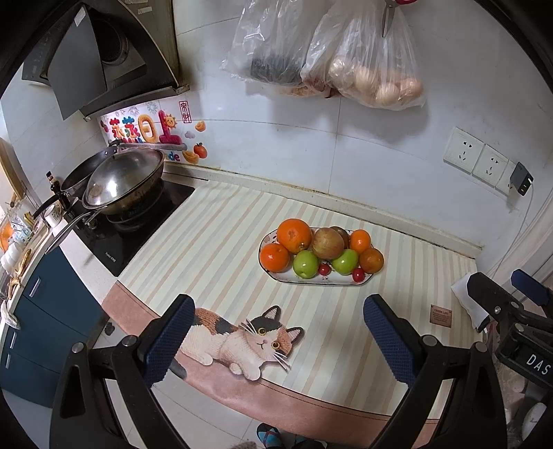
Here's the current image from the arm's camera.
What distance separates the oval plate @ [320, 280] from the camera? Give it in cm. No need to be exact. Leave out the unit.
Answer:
44
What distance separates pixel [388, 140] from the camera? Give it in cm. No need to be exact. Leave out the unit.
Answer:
39
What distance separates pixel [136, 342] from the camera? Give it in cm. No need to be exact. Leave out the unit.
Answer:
7
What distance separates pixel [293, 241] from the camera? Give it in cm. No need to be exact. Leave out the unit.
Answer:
44
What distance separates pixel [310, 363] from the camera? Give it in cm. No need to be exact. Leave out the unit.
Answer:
34
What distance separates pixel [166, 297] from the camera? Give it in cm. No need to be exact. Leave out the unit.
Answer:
43
